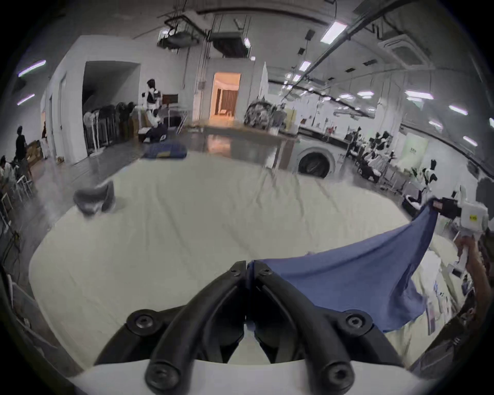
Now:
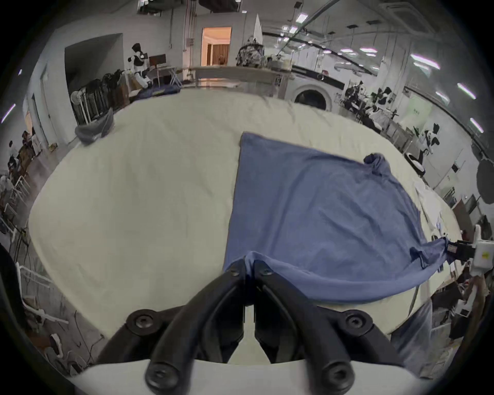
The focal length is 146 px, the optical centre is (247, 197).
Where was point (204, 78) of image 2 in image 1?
[211, 134]
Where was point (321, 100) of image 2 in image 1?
[324, 160]
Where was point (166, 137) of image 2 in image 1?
[171, 241]
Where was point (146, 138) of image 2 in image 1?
[148, 236]
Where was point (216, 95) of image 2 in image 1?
[223, 167]
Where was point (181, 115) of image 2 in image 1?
[185, 203]
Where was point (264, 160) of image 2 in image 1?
hidden
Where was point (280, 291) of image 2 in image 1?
on the gripper
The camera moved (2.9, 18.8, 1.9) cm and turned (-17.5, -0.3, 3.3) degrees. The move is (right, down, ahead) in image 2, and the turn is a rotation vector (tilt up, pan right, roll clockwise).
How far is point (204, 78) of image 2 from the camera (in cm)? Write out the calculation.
Match in image 1: (211, 134)
Lens distortion: too large to triangulate
Estimated depth: about 104.4 cm
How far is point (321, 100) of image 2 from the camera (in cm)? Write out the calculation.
Match in image 1: (324, 160)
Lens distortion: too large to triangulate
Estimated depth: about 116.8 cm
